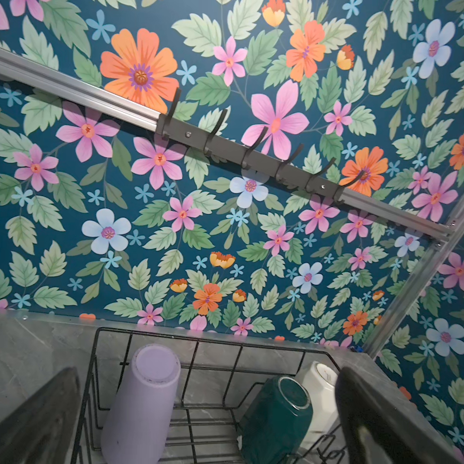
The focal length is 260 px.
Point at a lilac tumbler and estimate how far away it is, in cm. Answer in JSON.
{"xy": [139, 416], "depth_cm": 29.5}
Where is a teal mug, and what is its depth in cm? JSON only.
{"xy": [276, 421], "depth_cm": 34.7}
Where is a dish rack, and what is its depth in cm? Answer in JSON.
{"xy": [193, 440], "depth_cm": 40.4}
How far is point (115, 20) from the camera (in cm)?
37.8
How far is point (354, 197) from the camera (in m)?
0.567
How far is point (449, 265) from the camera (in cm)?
70.5
